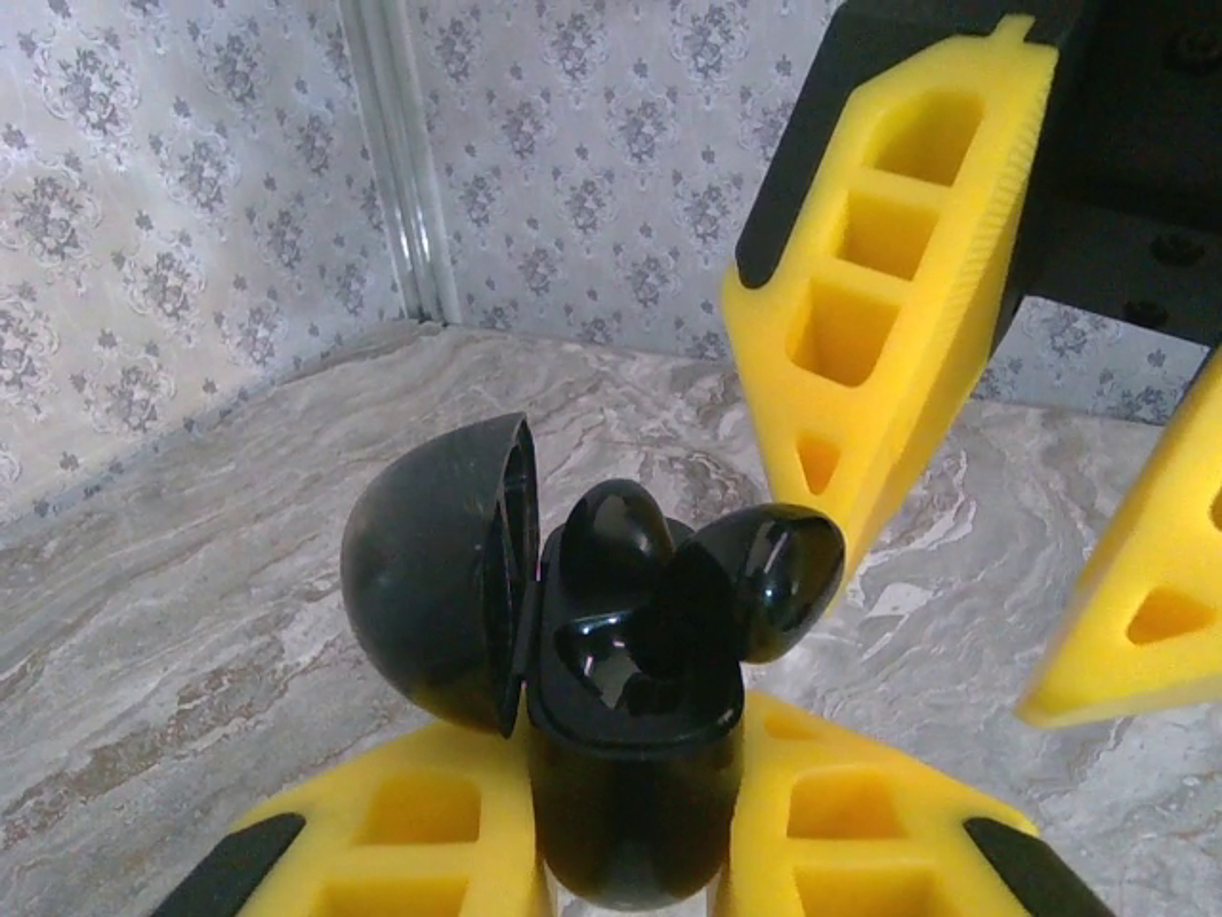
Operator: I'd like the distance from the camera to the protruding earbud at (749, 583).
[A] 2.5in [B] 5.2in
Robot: A
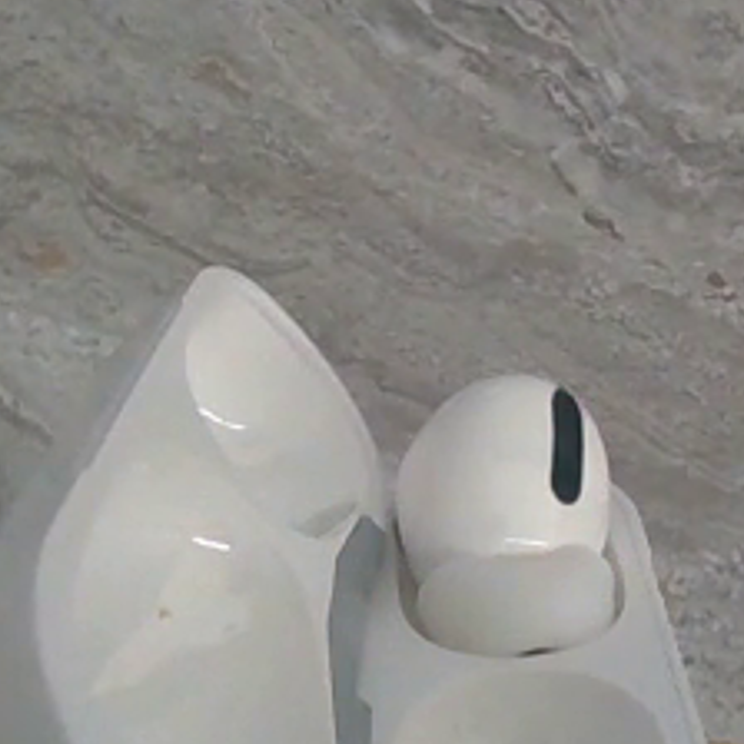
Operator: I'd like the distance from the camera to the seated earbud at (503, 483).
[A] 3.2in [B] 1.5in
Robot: A
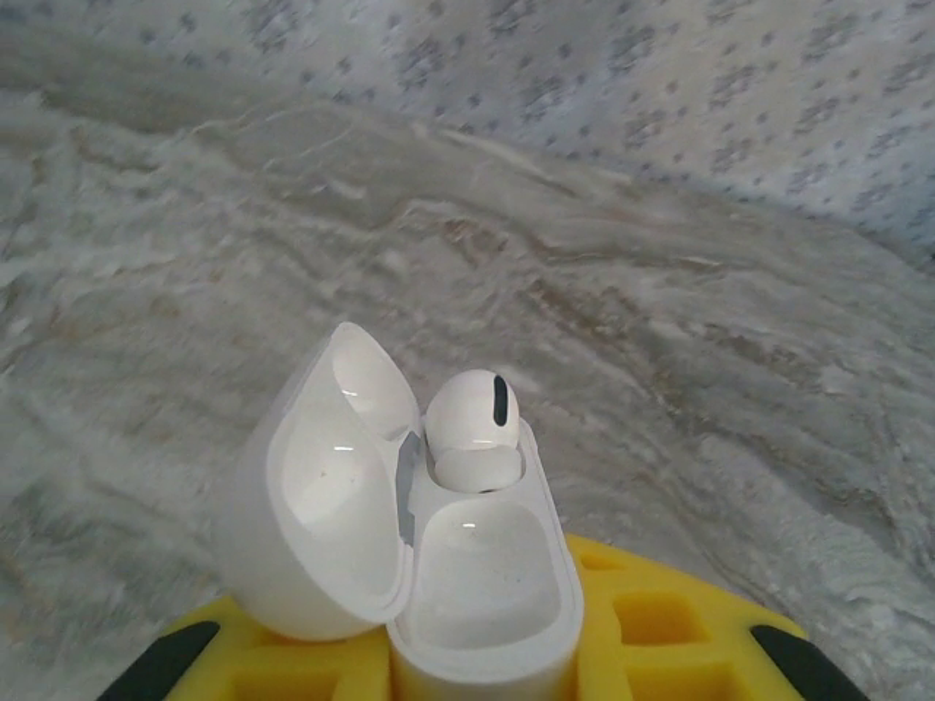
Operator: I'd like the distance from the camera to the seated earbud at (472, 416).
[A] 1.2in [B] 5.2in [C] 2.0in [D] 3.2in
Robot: D
